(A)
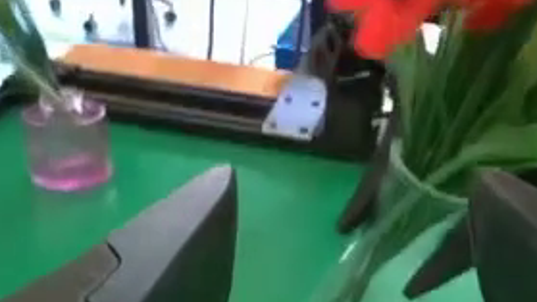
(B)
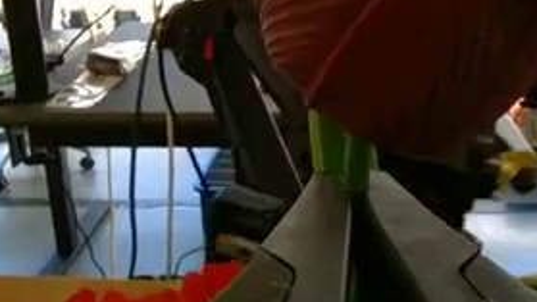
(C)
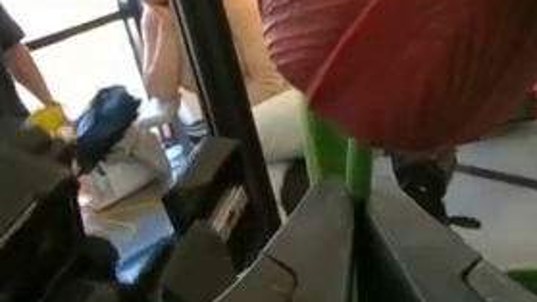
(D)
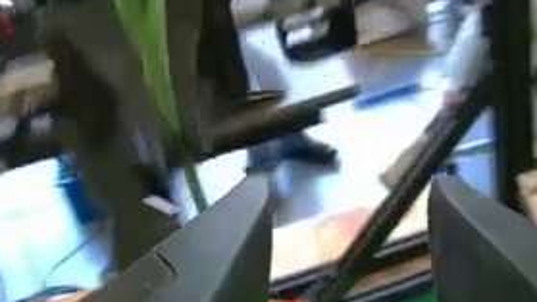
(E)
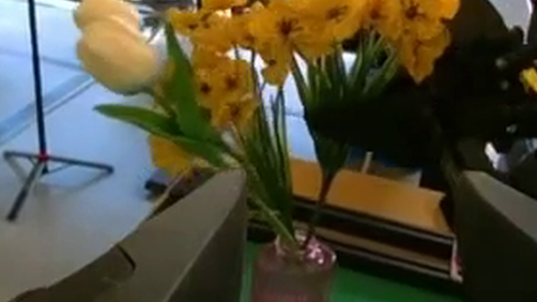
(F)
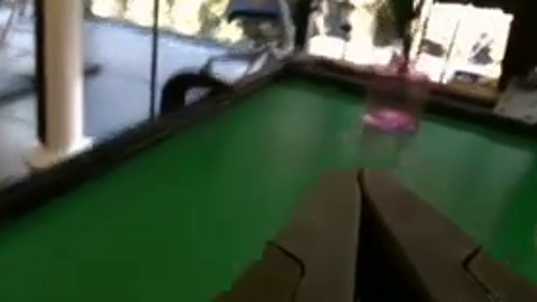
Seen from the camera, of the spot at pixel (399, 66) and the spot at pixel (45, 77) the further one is the spot at pixel (45, 77).
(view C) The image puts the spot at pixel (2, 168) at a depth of 19.6 centimeters.
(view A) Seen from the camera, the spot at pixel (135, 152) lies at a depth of 59.9 centimeters.
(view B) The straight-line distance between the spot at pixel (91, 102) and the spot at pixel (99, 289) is 28.2 centimeters.
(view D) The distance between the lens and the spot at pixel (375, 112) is 264.3 centimeters.
